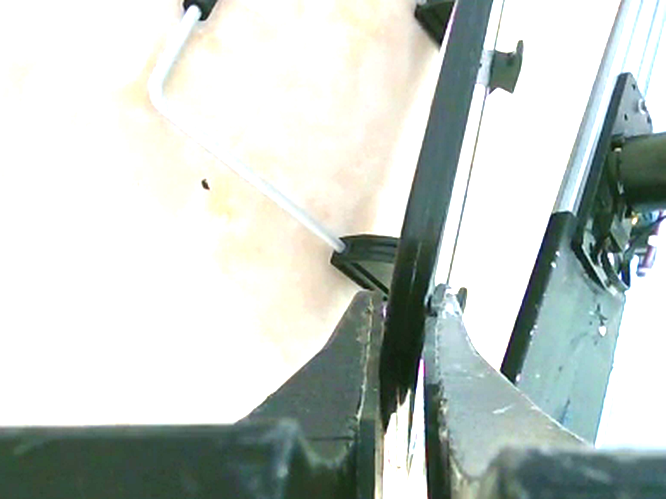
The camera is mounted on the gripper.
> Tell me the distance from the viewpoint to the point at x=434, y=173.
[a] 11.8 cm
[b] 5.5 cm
[a]
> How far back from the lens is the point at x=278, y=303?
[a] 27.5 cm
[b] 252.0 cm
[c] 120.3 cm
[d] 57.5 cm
[a]
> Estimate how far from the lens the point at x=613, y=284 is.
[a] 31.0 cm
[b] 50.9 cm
[b]
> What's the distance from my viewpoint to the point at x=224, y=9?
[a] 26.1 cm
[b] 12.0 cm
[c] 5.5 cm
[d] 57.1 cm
[a]
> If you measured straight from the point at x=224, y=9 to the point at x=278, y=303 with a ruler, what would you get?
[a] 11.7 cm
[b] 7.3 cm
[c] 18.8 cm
[a]
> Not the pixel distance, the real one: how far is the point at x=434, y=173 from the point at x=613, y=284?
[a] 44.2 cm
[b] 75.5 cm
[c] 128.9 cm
[a]
